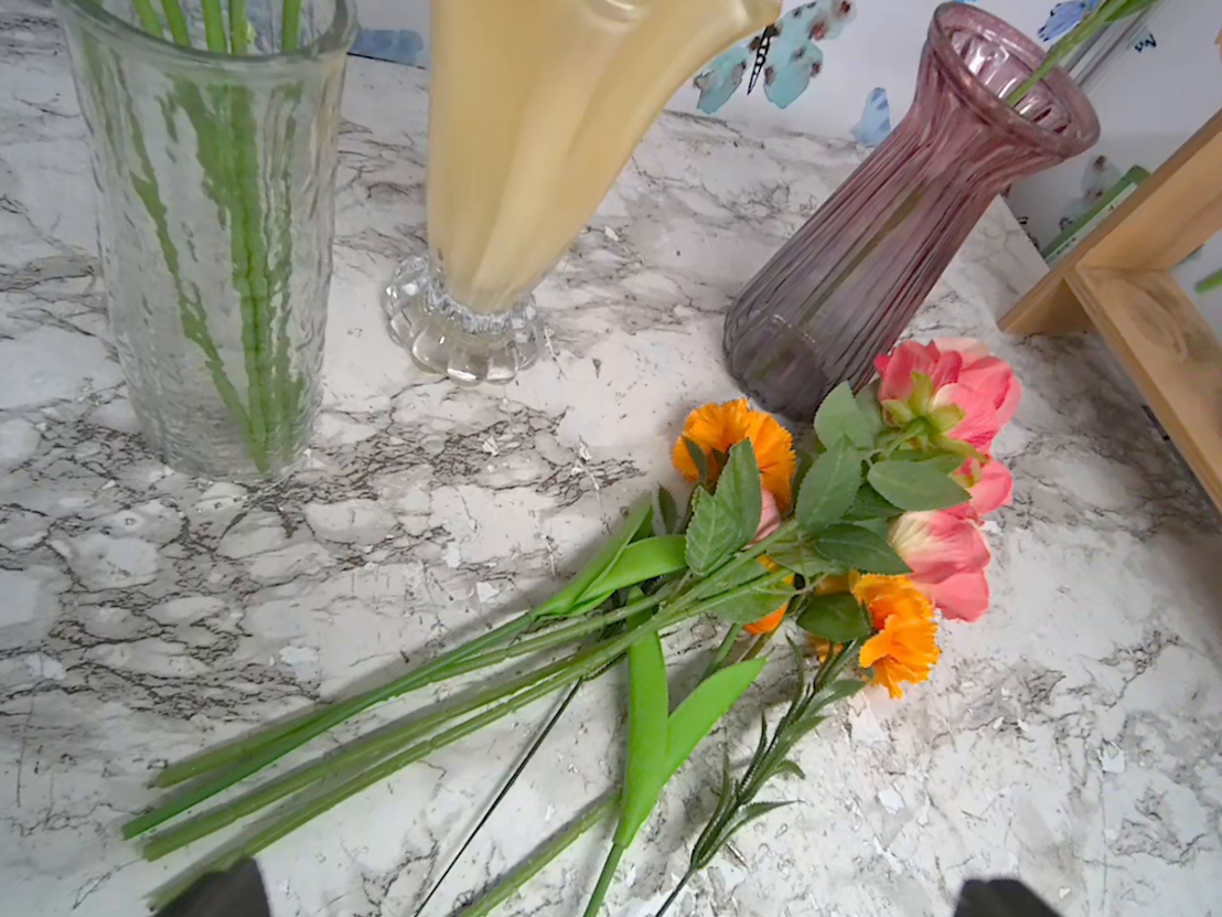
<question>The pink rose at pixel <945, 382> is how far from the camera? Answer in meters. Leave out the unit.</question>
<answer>0.425</answer>
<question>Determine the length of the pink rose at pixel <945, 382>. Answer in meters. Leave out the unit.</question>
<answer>0.083</answer>
